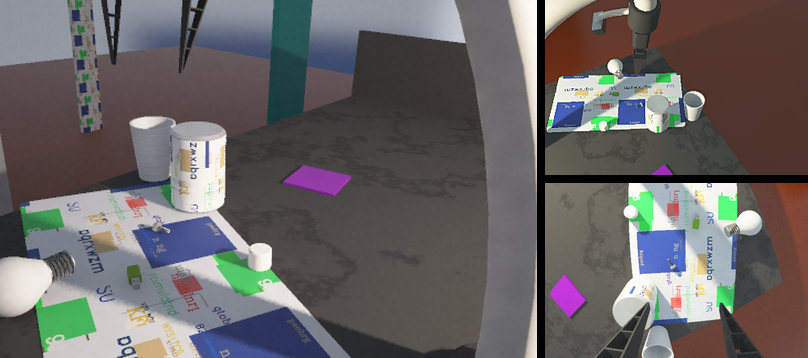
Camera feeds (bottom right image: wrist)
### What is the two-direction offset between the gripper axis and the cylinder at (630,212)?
114 millimetres to the left; 88 millimetres up

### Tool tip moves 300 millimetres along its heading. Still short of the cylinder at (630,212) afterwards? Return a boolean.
false

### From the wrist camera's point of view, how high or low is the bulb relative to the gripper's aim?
60 millimetres up

